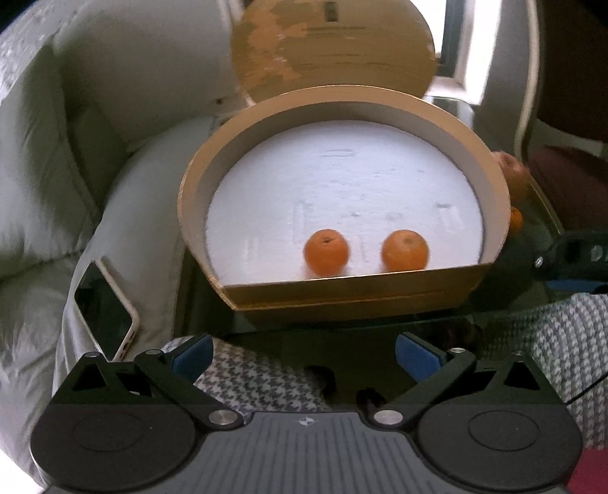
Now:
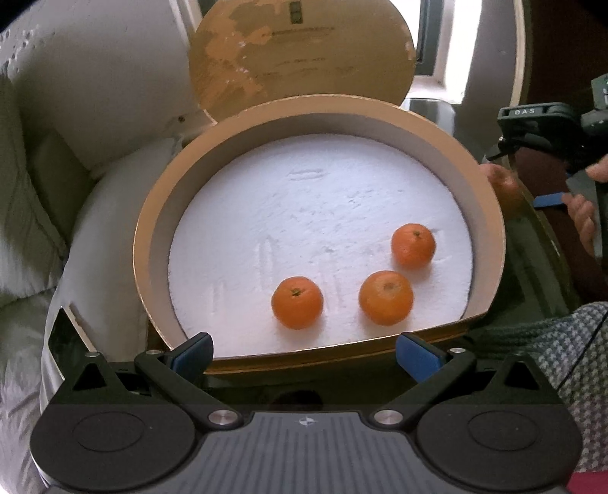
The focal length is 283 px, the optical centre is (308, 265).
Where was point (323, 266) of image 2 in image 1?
[349, 227]
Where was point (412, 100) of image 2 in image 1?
[435, 98]
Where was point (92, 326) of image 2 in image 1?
[124, 276]
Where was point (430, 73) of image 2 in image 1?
[451, 75]
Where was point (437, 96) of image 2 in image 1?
[458, 96]
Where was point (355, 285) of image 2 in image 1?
[378, 244]
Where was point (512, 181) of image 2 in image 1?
[520, 168]
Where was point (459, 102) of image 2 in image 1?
[477, 102]
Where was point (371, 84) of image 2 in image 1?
[397, 80]
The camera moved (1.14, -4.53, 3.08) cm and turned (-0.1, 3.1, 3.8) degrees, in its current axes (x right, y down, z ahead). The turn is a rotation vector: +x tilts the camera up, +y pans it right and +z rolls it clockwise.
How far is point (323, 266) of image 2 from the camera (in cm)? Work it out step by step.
Match in image 1: (349, 227)
Lens distortion: small
Corrected for the turn = (349, 227) rotated by (0.1, -3.1, -3.8) degrees = (331, 225)
Shift in y = 225 - 266 = -41 px
Pixels from centre = 225 - 265 = -40 px
Depth = (focal length * move down - pixels from centre * move ahead) / shift = (283 * (-4.53) - (-40) * 3.08) / (-41) = (-1281.99 - (-123.2)) / (-41) = -1158.79 / (-41) = 28.3 cm
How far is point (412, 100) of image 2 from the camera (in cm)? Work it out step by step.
Match in image 1: (435, 98)
Lens distortion: too large to triangulate
Depth by eye: about 46.7 cm
